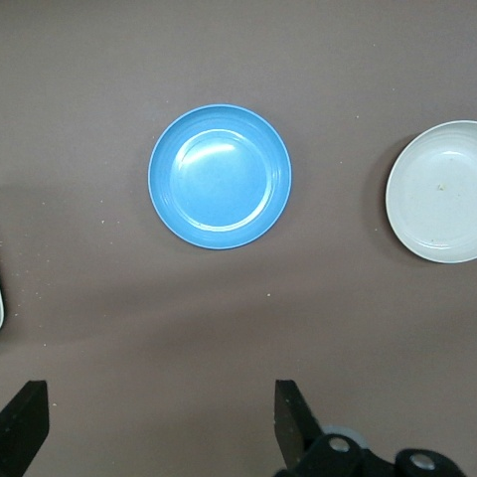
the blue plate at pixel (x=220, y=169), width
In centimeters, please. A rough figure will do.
About 20 cm
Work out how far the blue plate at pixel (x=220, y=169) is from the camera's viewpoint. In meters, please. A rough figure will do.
About 0.55 m
